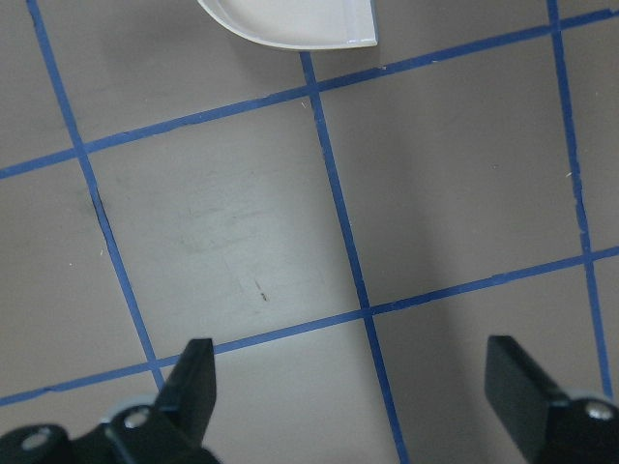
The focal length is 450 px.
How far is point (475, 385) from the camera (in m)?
0.50
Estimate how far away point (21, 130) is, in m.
0.44
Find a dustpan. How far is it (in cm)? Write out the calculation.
Location: (291, 24)
Opposite edges: (222, 25), (374, 25)
Size in pixels = 374 - 222 = 152 px
True size ≈ 14.2 cm
Depth = focal length * true size / size in pixels = 450 * 14.2 / 152 = 42.0 cm
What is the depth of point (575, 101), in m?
0.44
